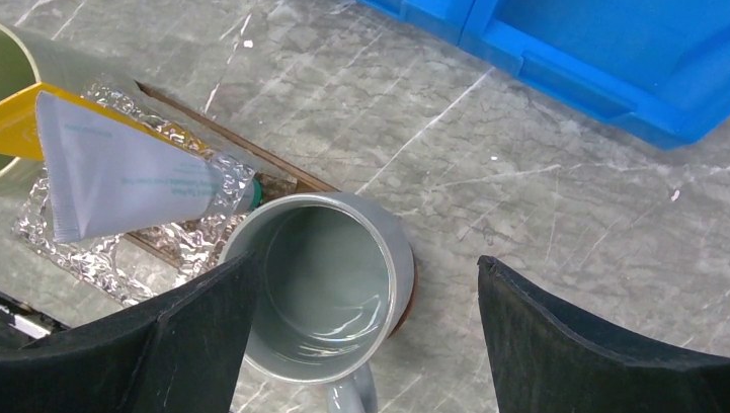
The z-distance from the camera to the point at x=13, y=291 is 35.1 cm.
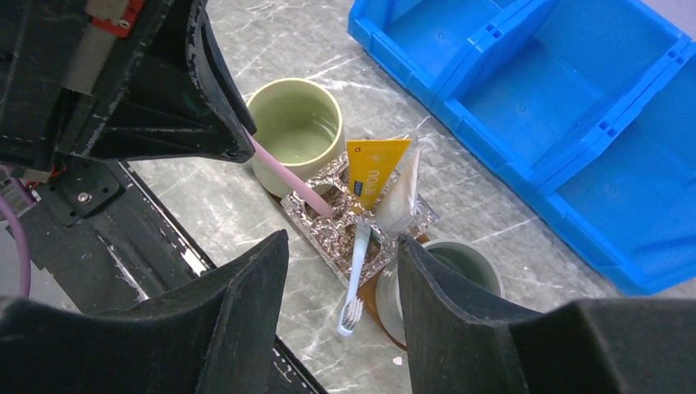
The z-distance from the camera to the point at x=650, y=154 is 47.1 cm.
